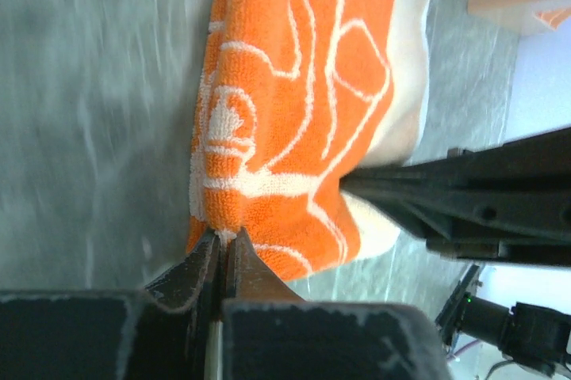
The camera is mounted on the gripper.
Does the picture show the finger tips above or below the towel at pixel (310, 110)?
Below.
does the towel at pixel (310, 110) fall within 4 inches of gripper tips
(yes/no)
Yes.
